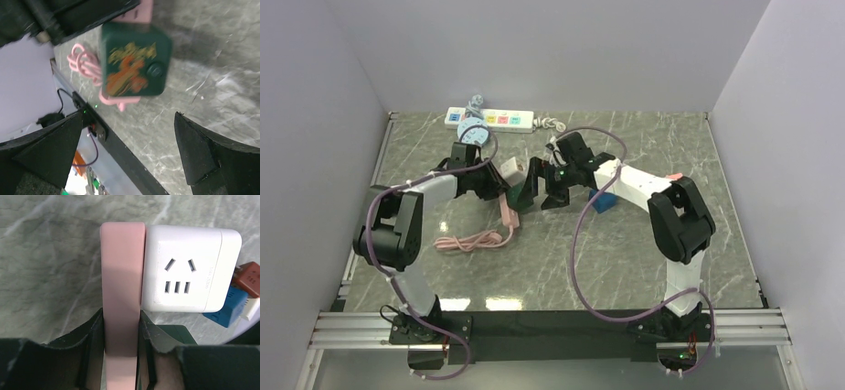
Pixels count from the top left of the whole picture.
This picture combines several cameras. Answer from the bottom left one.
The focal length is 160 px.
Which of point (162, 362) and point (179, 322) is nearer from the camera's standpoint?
point (162, 362)

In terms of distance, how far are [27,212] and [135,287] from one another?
0.289 feet

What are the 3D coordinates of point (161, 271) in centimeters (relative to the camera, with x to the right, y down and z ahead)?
(1.8, -1.1, 9.0)

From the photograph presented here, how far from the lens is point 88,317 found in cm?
17.2

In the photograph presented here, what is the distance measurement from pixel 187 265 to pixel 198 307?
0.029 m

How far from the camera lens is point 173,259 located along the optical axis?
8.7cm

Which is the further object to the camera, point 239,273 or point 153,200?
point 239,273

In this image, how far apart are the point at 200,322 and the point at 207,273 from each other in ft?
1.086

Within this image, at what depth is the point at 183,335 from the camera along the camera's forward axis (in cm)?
16.1

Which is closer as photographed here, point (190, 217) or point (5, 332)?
point (5, 332)

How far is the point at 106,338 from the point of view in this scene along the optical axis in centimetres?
12.2

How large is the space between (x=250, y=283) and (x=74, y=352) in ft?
1.253

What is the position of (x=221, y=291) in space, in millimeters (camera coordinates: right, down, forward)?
(55, -1, 96)

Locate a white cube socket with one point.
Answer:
[188, 267]

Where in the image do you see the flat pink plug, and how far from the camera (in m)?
(121,276), 0.096 m

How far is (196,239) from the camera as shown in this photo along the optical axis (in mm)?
83

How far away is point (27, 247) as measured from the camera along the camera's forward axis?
4.47 inches

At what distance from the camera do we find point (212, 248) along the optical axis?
8.5 centimetres

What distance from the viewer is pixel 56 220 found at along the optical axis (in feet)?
0.388
